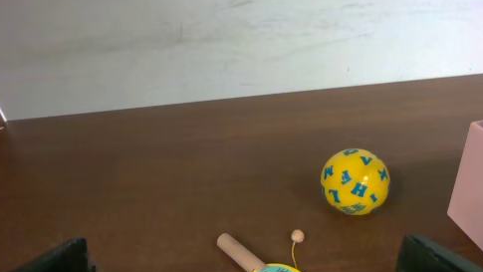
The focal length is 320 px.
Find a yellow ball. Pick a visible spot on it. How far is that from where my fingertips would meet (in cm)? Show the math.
Where the fingertips would meet: pixel (245, 252), depth ≈ 9.5 cm
Yellow ball: pixel (354, 177), depth ≈ 31.4 cm
Ahead = object depth - fingertip depth = 31.4 - 9.5 = 21.9 cm
Right of the fingertips ≈ 10.3 cm
Down from the fingertips ≈ 0.5 cm
Distance = sqrt(ahead^2 + right^2 + down^2) = sqrt(21.9^2 + 10.3^2 + 0.5^2) = 24.2 cm
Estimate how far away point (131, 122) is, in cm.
60.8
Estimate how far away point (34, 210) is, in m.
0.412
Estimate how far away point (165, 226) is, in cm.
36.0
